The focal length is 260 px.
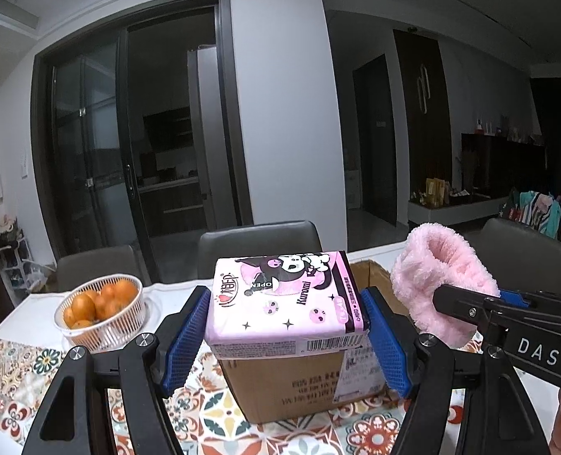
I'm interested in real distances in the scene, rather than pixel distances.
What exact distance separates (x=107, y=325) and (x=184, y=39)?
7.509 feet

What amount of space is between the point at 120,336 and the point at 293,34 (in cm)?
165.5

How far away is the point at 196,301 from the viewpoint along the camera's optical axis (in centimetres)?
10.2

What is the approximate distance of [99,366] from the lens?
6.1cm

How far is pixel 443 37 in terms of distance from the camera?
1.95 meters

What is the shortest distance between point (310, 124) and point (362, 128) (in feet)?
7.43

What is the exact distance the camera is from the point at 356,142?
3527mm

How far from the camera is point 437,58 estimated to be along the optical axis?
2.03 m

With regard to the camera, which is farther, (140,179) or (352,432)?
(140,179)

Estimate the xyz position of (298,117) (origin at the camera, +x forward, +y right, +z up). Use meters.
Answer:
(1.378, 0.102, 0.635)

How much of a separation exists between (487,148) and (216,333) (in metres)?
3.53

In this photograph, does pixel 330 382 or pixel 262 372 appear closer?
pixel 262 372

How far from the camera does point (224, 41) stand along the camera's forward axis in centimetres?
118.0

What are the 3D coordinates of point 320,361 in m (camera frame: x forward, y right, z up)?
(0.237, 0.041, -0.140)

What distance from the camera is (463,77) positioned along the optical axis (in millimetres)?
2133

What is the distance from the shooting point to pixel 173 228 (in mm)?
3275

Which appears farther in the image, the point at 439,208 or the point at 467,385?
the point at 439,208

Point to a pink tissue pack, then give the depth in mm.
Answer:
(284, 307), 108 mm
